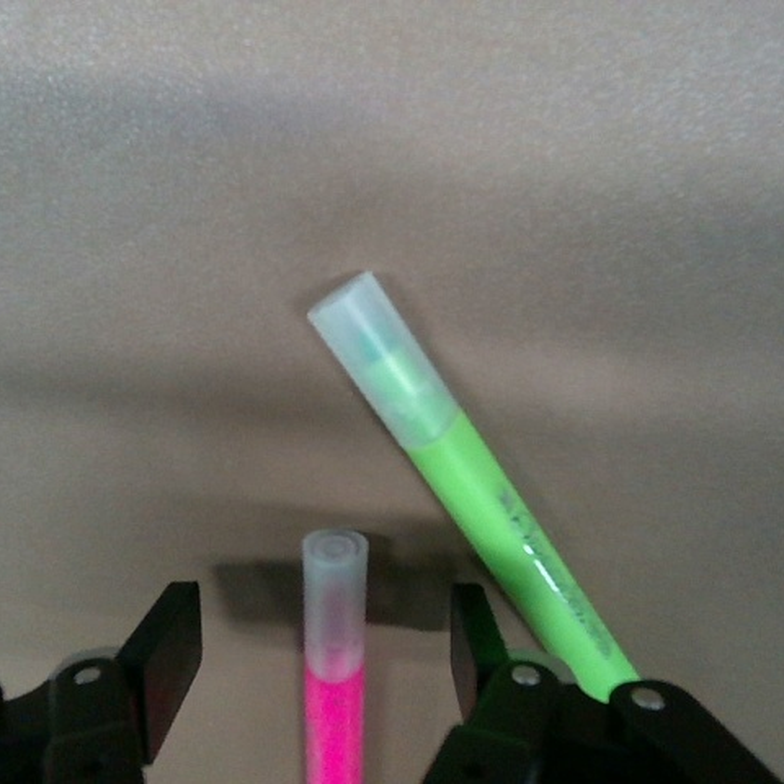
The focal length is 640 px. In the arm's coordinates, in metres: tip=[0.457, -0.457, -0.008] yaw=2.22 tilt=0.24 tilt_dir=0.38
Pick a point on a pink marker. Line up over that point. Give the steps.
Pink marker: pixel (335, 694)
Spot straight below the gripper: (324, 638)
Offset right in the picture ≈ 0.004 m
Offset up in the picture ≈ -0.012 m
Picture right, in the arm's axes = (cos(yaw), sin(yaw)) = (cos(2.22), sin(2.22)) = (-0.605, 0.797)
Picture up, in the arm's axes = (-sin(yaw), cos(yaw)) = (-0.797, -0.605)
Move = offset right × picture right + offset up × picture up = 0.004 × (-0.605, 0.797) + (-0.012) × (-0.797, -0.605) = (0.007, 0.010) m
Goal = tip + move = (0.457, -0.457) + (0.007, 0.010) = (0.464, -0.447) m
Distance to move = √(0.007² + 0.010²) = 0.012 m
Lined up to begin with (within 0.02 m)? 0.012 < 0.02, so yes
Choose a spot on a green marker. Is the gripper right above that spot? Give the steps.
Green marker: pixel (490, 508)
Spot straight below the gripper: (324, 638)
Offset right in the picture ≈ 0.041 m
Offset up in the picture ≈ 0.041 m
Picture right, in the arm's axes = (cos(yaw), sin(yaw)) = (cos(2.22), sin(2.22)) = (-0.605, 0.797)
Picture up, in the arm's axes = (-sin(yaw), cos(yaw)) = (-0.797, -0.605)
Move = offset right × picture right + offset up × picture up = 0.041 × (-0.605, 0.797) + 0.041 × (-0.797, -0.605) = (-0.057, 0.008) m
Goal = tip + move = (0.457, -0.457) + (-0.057, 0.008) = (0.400, -0.449) m
Distance to move = √((-0.057)² + 0.008²) = 0.058 m
Lined up (within 0.02 m)? 0.058 ≥ 0.02, so no
